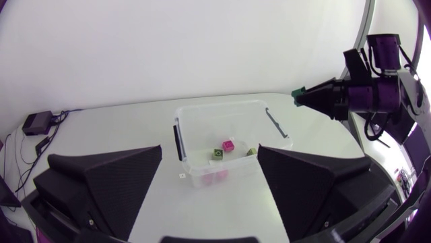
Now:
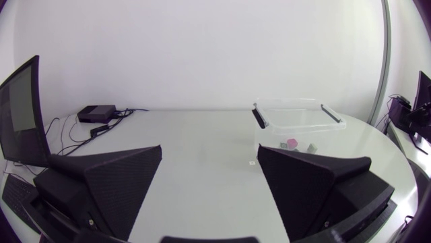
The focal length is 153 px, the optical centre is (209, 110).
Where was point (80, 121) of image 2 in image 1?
[26, 134]
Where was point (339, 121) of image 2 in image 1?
[285, 136]
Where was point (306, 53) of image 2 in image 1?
[257, 33]
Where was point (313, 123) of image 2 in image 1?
[255, 126]
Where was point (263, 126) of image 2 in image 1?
[181, 158]
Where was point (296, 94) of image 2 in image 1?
[241, 77]
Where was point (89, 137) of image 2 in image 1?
[35, 156]
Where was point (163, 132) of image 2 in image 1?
[95, 140]
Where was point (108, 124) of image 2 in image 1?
[48, 135]
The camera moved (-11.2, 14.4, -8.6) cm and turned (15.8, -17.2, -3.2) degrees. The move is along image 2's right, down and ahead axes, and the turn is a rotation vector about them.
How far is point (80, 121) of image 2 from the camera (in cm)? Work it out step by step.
In image 1: (26, 134)
Lens distortion: too large to triangulate
Depth by eye ≈ 66.1 cm
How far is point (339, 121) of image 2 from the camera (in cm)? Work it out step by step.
In image 1: (285, 136)
Lens distortion: too large to triangulate
Depth by eye ≈ 35.6 cm
